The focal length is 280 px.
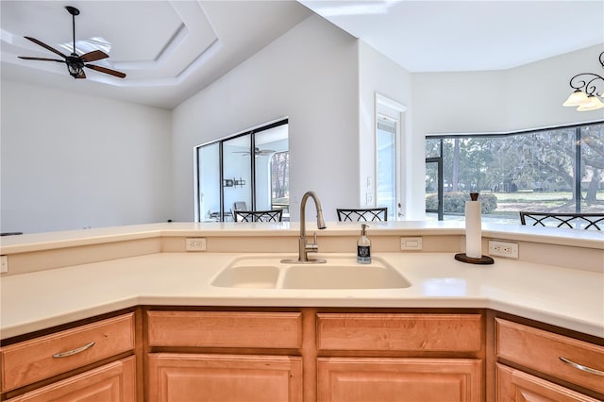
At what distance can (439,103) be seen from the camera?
433 centimetres

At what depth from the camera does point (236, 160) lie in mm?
4988

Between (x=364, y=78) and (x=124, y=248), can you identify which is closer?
(x=124, y=248)

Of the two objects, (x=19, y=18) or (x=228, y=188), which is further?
(x=228, y=188)

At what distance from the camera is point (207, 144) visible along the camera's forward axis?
5.67 meters

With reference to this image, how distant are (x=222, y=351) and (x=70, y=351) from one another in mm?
433

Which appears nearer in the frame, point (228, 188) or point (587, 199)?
point (587, 199)

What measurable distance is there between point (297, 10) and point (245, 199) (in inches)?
112

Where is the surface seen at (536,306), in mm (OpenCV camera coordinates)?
(666, 299, 800)

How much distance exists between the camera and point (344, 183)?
3.18m

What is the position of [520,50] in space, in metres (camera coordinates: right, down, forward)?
(2.73, -1.88, 3.52)

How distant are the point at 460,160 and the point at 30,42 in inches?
257

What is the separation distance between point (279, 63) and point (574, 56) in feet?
12.3

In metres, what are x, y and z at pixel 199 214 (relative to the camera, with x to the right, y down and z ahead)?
(-2.23, 0.30, 6.14)

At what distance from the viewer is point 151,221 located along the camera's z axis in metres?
6.54

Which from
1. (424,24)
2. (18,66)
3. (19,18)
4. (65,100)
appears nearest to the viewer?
(424,24)

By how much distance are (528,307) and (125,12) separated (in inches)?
174

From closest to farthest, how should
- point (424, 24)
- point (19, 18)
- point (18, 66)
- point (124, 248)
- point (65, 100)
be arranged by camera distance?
point (124, 248) → point (424, 24) → point (19, 18) → point (18, 66) → point (65, 100)

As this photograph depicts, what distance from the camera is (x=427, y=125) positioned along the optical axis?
14.4 ft

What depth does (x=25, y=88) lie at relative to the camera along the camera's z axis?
5.01 meters

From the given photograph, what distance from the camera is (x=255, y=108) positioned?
4.19m

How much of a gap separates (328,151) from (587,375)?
2813mm
